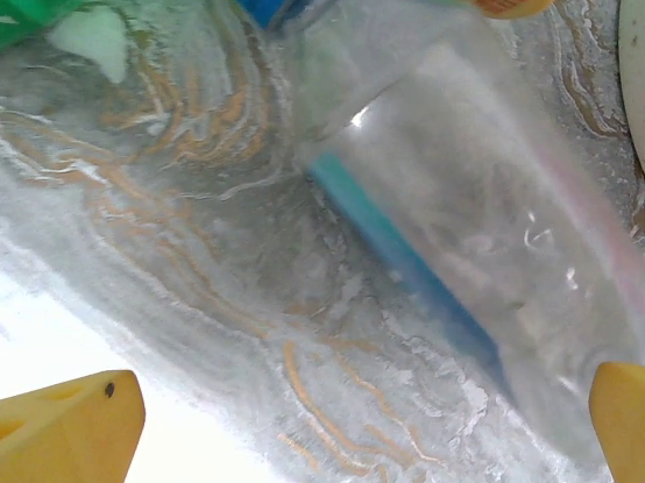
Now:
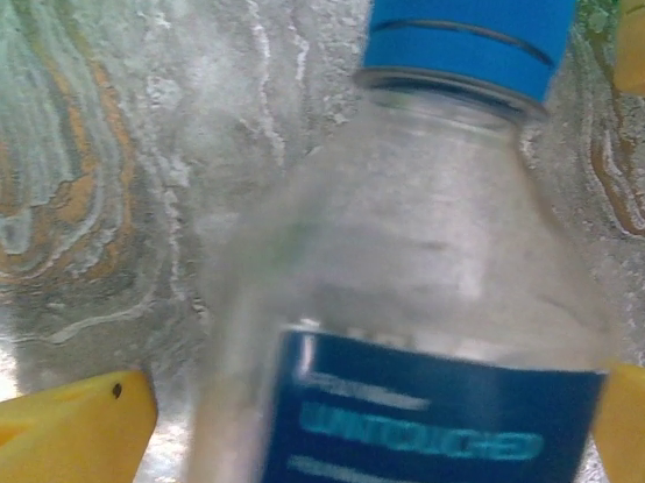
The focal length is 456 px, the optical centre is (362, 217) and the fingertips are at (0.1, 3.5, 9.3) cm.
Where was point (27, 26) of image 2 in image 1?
[208, 2]
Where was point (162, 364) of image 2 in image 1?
[287, 217]
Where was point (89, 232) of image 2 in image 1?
[242, 127]
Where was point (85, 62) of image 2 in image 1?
[239, 22]
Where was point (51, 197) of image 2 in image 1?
[220, 105]
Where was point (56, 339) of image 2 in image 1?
[222, 197]
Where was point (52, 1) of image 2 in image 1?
out of view
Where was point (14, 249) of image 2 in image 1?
[199, 138]
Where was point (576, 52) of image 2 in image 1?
[546, 10]
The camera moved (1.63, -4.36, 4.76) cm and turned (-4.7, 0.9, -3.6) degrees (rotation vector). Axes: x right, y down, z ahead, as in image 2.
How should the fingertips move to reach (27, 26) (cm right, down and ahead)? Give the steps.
Same point in image 1: (208, 2)
Lens distortion: small
Without the rotation = (208, 2) rotated by (4.7, -0.9, 3.6) degrees = (209, -57)
Disparity in x = 209 − 27 = 182 px
Pixels from centre = 209 − 362 = -153 px
Depth = (focal length × move right − pixels from centre × move ahead) / disparity = (456 × 1.63 − (-153) × 4.76) / 182 = (743.28 − (-728.28)) / 182 = 1471.56 / 182 = 8.1 cm
Right of the camera = (x − centre x) × depth / focal length = (27 − 362) × 8.1 / 456 = -6.0 cm
Down from the camera = (y − centre y) × depth / focal length = (26 − 217) × 8.1 / 456 = -3.4 cm
From the fingertips = (right, down, depth) − fingertips = (-6.0, -3.4, 8.1) − (0.1, 3.5, 9.3) = (-6.1, -6.9, -1.2) cm
Between the fingers? no
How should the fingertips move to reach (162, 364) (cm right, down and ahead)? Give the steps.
Same point in image 1: (287, 217)
Lens distortion: small
Without the rotation = (287, 217) rotated by (4.7, -0.9, 3.6) degrees = (281, 175)
Disparity in y = 175 − 364 = -189 px
Pixels from centre = 175 − 217 = -42 px
Depth = (focal length × move down − pixels from centre × move ahead) / disparity = (456 × (-4.36) − (-42) × 4.76) / (-189) = (-1988.16 − (-199.92)) / (-189) = -1788.24 / (-189) = 9.5 cm
Right of the camera = (x − centre x) × depth / focal length = (162 − 362) × 9.5 / 456 = -4.2 cm
Down from the camera = (y − centre y) × depth / focal length = (364 − 217) × 9.5 / 456 = 3.1 cm
From the fingertips = (right, down, depth) − fingertips = (-4.2, 3.1, 9.5) − (0.1, 3.5, 9.3) = (-4.3, -0.4, 0.2) cm
Between the fingers? maybe
